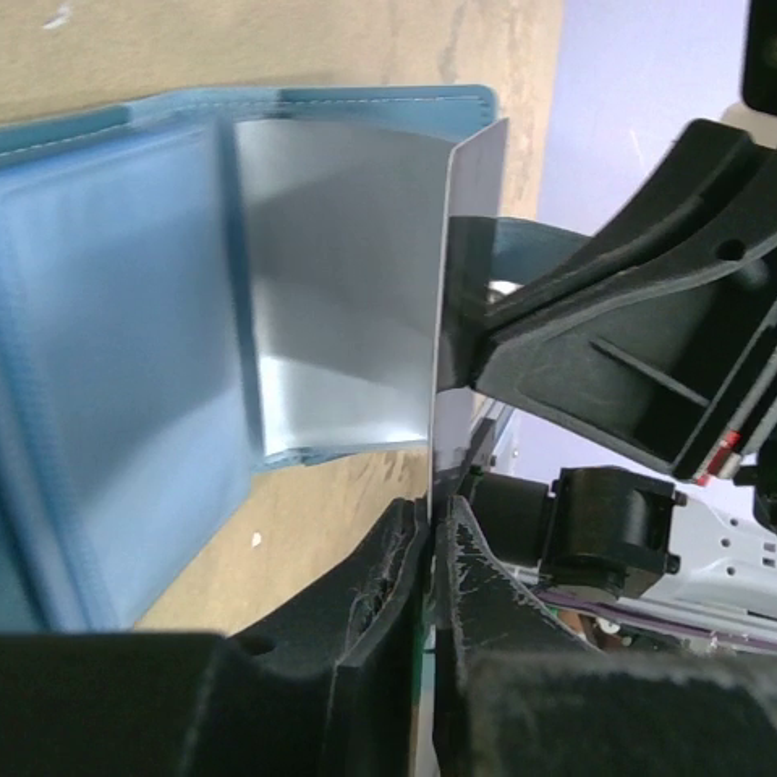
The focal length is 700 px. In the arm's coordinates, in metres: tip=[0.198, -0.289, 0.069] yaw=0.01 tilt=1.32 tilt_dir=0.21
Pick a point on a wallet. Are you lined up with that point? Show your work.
Wallet: pixel (122, 284)
Where the gripper would land, going straight down: (185, 464)
Error right in the image: about -0.004 m
Error up in the image: about 0.048 m
Image right, in the arm's axes = (cos(yaw), sin(yaw)) = (cos(0.01), sin(0.01)) = (1.000, 0.010)
Image up, in the arm's axes = (-sin(yaw), cos(yaw)) = (-0.010, 1.000)
Move = error right * image right + error up * image up = -0.004 * (1.000, 0.010) + 0.048 * (-0.010, 1.000) = (-0.004, 0.048) m
New position = tip + move = (0.198, -0.289) + (-0.004, 0.048) = (0.194, -0.241) m
Length of the move = sqrt((-0.004)^2 + 0.048^2) = 0.048 m
Lined up (within 0.02 m)? 0.048 >= 0.02, so no
